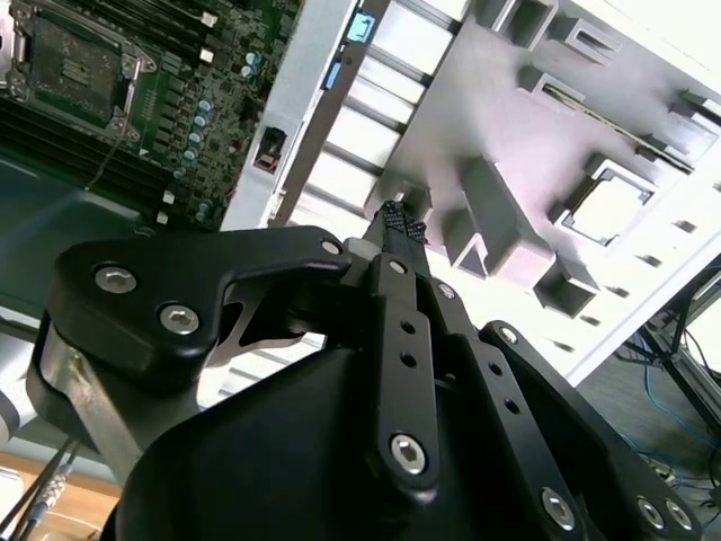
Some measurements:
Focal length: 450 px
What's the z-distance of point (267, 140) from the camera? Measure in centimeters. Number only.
18.9
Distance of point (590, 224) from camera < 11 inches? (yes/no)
No.
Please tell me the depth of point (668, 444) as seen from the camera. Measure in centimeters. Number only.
178.9
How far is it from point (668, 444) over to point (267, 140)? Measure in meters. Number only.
2.197
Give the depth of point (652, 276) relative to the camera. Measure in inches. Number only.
16.4
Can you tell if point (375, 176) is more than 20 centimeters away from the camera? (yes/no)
Yes.
